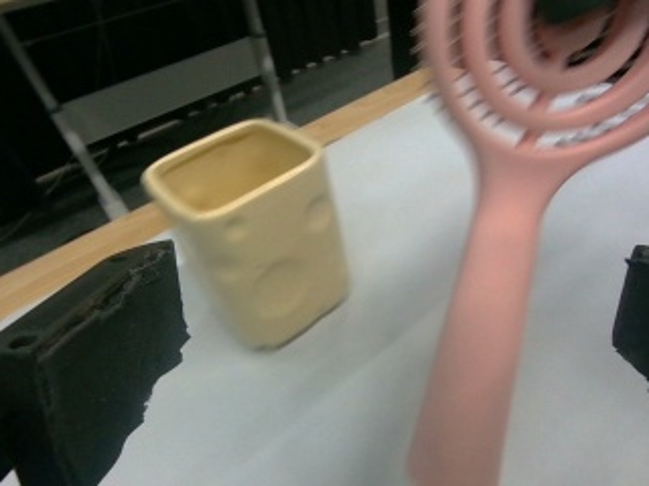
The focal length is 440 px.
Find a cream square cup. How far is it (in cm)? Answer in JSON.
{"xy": [242, 211], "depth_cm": 20.9}
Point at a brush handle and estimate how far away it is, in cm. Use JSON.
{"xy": [510, 237], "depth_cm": 11.5}
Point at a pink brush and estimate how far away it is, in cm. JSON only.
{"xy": [522, 71], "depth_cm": 10.3}
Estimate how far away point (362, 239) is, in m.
0.346
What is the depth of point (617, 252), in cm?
30.0
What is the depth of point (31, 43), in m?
1.273
